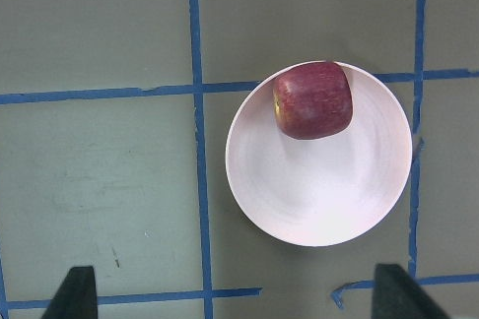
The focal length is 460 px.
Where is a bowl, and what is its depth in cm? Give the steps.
Position in the image: (315, 193)
Opposite edges: (226, 154), (411, 154)
Apparent size = 411 - 226 = 185 px
Real size: about 19.6 cm
Distance from the camera = focal length * real size / apparent size = 460 * 19.6 / 185 = 48.7 cm
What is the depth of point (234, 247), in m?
0.530
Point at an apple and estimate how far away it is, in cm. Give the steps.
Position in the image: (311, 93)
Opposite edges: (274, 105), (351, 96)
Apparent size = sqrt((351 - 274)^2 + (105 - 96)^2) = 78 px
Real size: about 7.0 cm
Distance from the camera = focal length * real size / apparent size = 460 * 7.0 / 78 = 41.3 cm
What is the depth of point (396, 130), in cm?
48.9
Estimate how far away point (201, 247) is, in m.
0.529
